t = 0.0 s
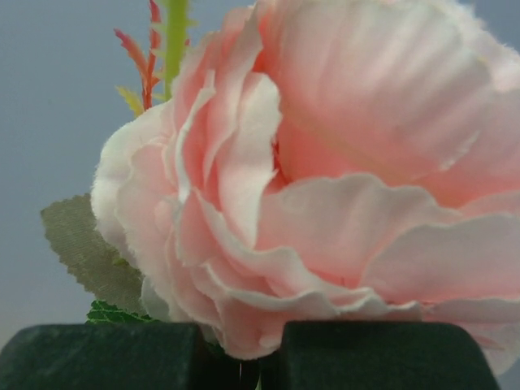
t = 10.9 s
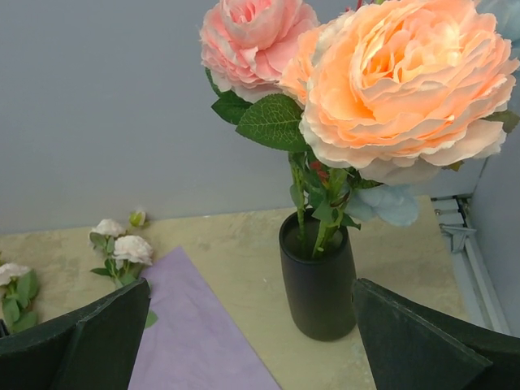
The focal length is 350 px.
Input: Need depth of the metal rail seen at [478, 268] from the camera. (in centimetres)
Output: 53.4
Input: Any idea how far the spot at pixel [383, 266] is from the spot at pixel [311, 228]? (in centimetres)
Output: 23.9
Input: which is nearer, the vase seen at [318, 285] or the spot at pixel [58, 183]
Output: vase seen at [318, 285]
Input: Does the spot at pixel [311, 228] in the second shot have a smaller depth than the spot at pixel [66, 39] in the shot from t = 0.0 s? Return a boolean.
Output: False
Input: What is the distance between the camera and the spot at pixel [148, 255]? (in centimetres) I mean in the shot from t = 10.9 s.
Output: 63.0
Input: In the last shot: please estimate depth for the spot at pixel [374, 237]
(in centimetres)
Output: 58.7
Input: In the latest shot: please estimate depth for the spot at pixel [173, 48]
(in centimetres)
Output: 44.1
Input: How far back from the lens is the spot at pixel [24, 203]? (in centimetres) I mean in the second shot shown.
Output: 70.4
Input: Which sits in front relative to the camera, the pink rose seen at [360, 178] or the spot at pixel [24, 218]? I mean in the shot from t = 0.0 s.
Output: pink rose seen at [360, 178]
